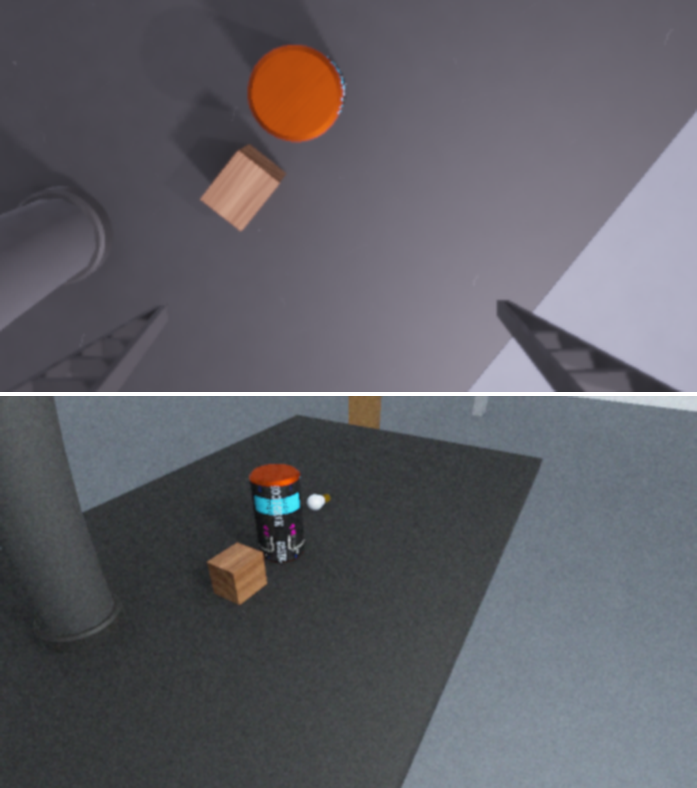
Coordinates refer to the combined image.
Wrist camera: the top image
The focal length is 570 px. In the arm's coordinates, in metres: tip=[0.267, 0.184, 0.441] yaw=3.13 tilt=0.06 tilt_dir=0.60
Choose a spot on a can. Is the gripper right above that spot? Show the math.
Can: at (295, 93)
Where the gripper would land: (348, 153)
Error right in the image ≈ -0.035 m
Error up in the image ≈ 0.058 m
Image right, in the arm's axes = (cos(yaw), sin(yaw)) = (cos(3.13), sin(3.13)) = (-1.000, 0.012)
Image up, in the arm's axes = (-sin(yaw), cos(yaw)) = (-0.012, -1.000)
Move = error right × image right + error up × image up = -0.035 × (-1.000, 0.012) + 0.058 × (-0.012, -1.000) = (0.034, -0.058) m
Target = tip + move = (0.267, 0.184) + (0.034, -0.058) = (0.301, 0.126) m
Length of the move = √(0.034² + (-0.058)²) = 0.067 m
Lined up (within 0.02 m)? 0.067 ≥ 0.02, so no
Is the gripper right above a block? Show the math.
Block: at (243, 186)
Where the gripper would land: (348, 153)
Error right in the image ≈ -0.088 m
Error up in the image ≈ -0.021 m
Image right, in the arm's axes = (cos(yaw), sin(yaw)) = (cos(3.13), sin(3.13)) = (-1.000, 0.012)
Image up, in the arm's axes = (-sin(yaw), cos(yaw)) = (-0.012, -1.000)
Move = error right × image right + error up × image up = -0.088 × (-1.000, 0.012) + (-0.021) × (-0.012, -1.000) = (0.088, 0.020) m
Target = tip + move = (0.267, 0.184) + (0.088, 0.020) = (0.355, 0.204) m
Length of the move = √(0.088² + 0.020²) = 0.090 m
Lined up (within 0.02 m)? 0.090 ≥ 0.02, so no
